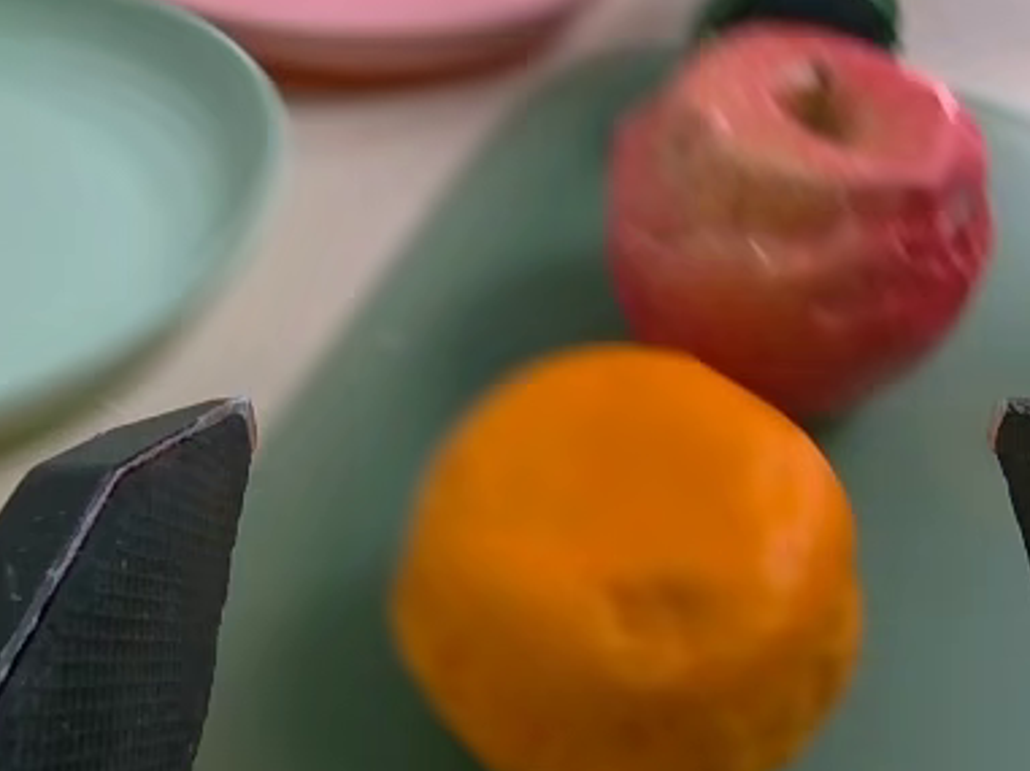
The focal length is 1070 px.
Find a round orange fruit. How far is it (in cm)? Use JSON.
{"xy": [625, 610], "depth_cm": 13.6}
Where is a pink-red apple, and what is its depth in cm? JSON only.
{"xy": [801, 231], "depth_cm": 18.9}
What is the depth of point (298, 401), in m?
0.23
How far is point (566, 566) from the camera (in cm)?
13.9
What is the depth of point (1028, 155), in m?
0.32
